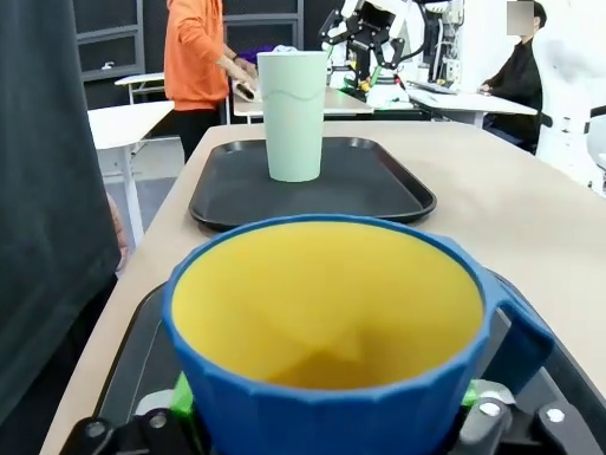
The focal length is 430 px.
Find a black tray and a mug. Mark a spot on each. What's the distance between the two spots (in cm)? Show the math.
Black tray: at (363, 182), depth ≈ 51.9 cm
Mug: at (331, 333), depth ≈ 14.0 cm
Difference in the image plane ≈ 10.4 cm
Depth difference = 51.9 - 14.0 = 37.9 cm
Distance = √(difference in the image plane² + depth difference²) = √(10.4² + 37.9²) = 39.3 cm
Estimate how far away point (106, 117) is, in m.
1.112
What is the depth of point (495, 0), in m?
3.382
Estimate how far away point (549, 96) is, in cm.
79.0
